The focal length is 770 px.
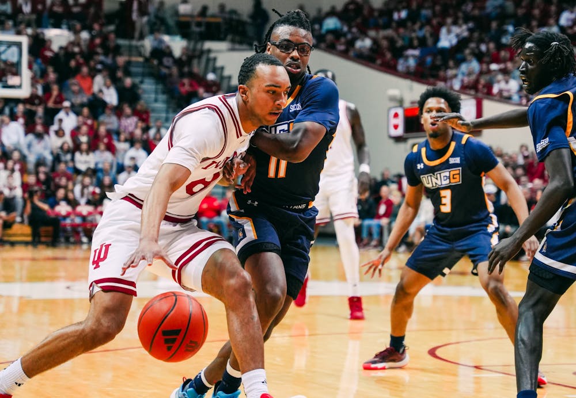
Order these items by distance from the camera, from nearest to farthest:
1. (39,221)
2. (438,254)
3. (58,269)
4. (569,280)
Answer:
(569,280) → (438,254) → (58,269) → (39,221)

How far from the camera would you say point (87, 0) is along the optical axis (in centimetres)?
2531

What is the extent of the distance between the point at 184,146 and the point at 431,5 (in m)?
23.5

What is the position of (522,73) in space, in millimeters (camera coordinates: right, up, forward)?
(1286, 687, 4227)

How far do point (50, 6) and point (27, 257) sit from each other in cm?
1230

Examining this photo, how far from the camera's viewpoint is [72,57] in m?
21.9

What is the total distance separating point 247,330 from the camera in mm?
3797

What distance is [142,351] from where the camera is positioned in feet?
20.0

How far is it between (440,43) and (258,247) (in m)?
20.6

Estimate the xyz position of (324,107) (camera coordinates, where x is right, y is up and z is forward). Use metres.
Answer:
(0.22, 0.55, 4.63)

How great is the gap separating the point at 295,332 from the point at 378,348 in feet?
3.20

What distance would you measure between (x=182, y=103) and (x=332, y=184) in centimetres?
1568

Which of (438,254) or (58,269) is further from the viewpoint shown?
(58,269)

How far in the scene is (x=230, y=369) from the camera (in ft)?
14.0

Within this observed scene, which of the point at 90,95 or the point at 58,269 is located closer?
the point at 58,269

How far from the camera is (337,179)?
8.58 meters

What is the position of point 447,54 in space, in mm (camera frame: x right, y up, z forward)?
(4827, 4374, 23375)

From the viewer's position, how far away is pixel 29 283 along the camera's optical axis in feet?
34.1

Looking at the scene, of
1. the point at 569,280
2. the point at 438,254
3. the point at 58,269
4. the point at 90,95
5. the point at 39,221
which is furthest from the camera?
the point at 90,95

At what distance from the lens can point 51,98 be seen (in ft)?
66.0

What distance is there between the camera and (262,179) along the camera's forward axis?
15.2 ft

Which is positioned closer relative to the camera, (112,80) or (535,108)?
(535,108)

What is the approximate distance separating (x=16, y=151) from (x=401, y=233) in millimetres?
13808
